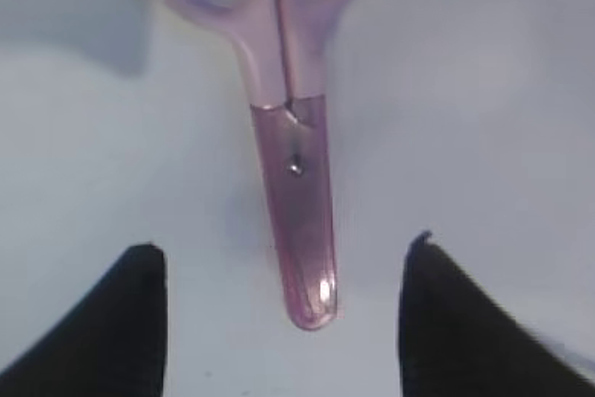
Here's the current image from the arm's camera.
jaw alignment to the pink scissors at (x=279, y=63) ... left: 1 mm / up: 17 mm
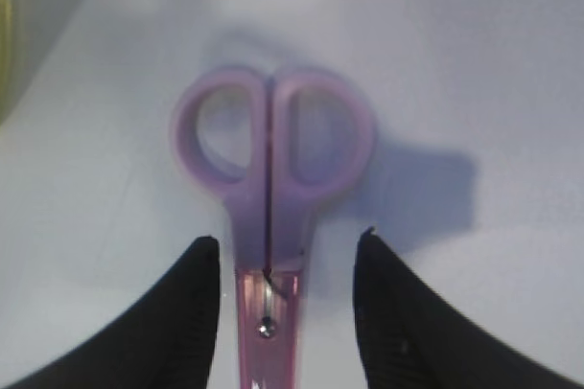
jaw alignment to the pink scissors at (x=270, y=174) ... left: 4 mm / up: 19 mm
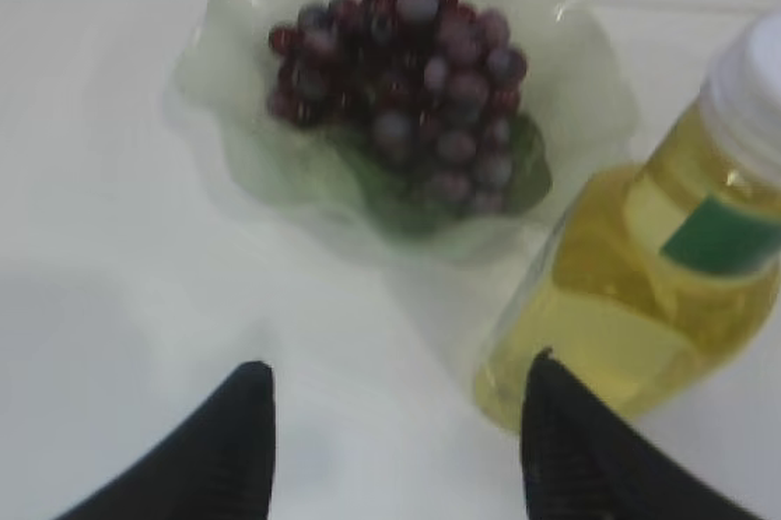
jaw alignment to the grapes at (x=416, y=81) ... right: 10 mm / up: 21 mm
